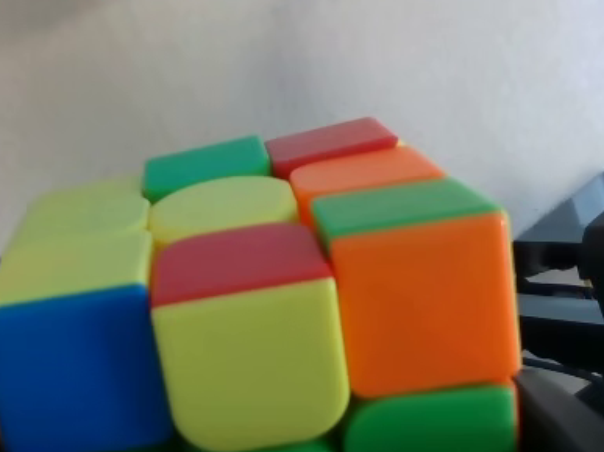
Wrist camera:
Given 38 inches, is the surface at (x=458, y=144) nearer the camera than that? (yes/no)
yes
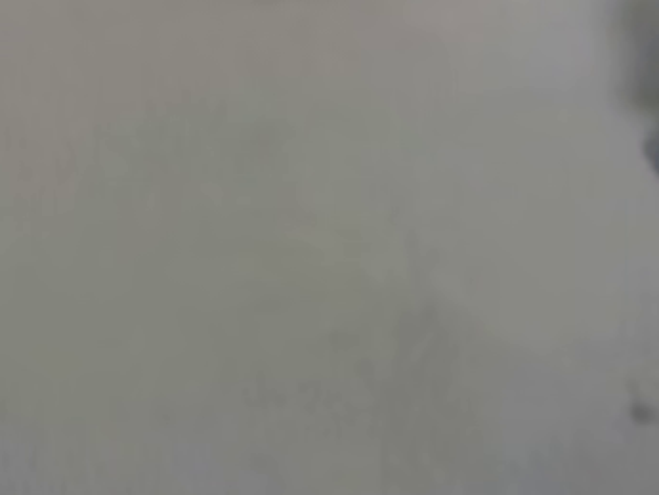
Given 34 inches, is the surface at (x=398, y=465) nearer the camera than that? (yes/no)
yes
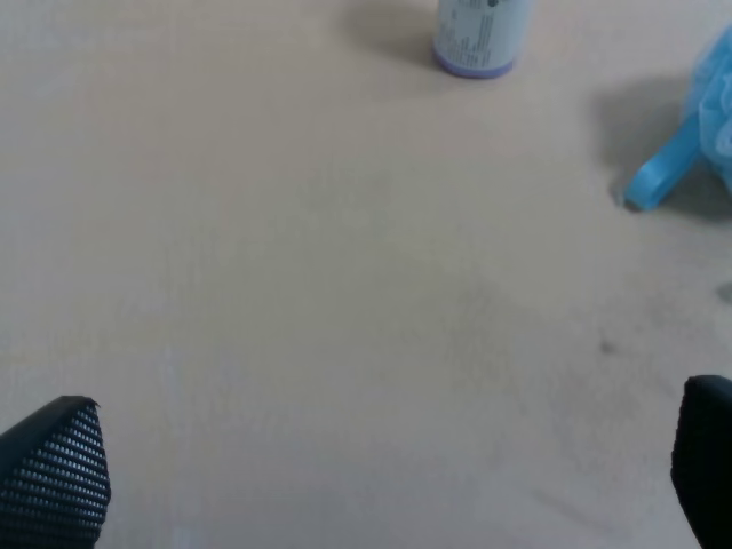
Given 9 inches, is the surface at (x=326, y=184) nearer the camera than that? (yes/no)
no
